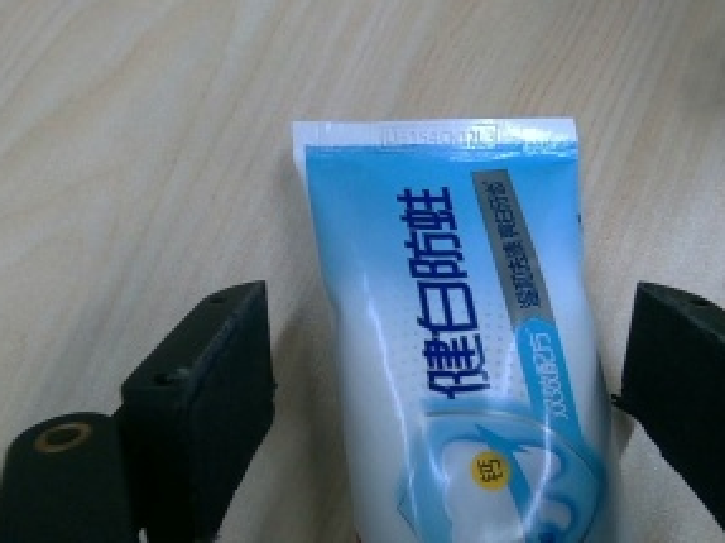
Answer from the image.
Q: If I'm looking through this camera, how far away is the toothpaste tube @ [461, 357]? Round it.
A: 9 cm
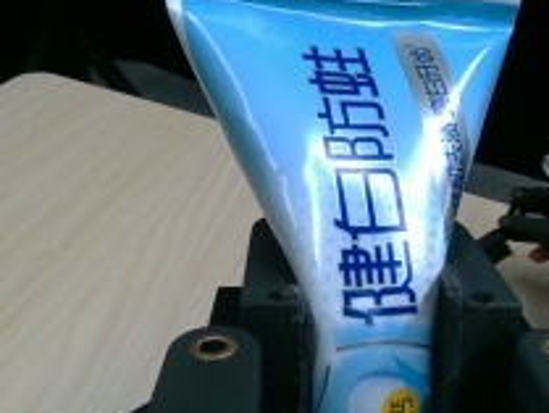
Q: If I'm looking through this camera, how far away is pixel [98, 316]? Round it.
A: 34 cm
